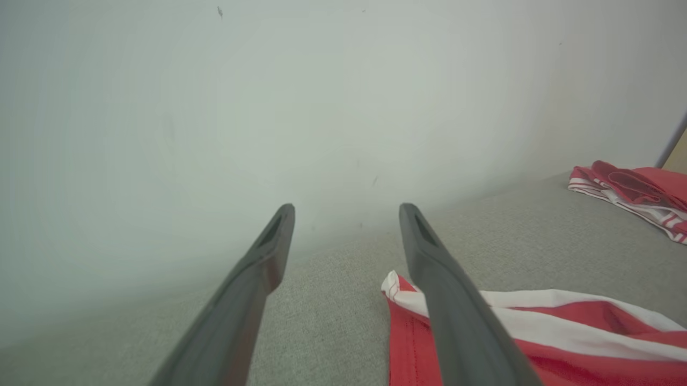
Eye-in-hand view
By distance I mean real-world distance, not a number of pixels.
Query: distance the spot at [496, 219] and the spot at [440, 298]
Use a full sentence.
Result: The distance from the spot at [496, 219] to the spot at [440, 298] is 341 millimeters.
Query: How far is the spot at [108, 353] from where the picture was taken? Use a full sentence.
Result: The distance from the camera to the spot at [108, 353] is 214 millimeters.
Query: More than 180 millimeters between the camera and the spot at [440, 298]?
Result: no
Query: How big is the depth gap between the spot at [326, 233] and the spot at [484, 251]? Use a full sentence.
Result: Along the depth axis, the spot at [326, 233] lies beyond the spot at [484, 251] by 175 millimeters.
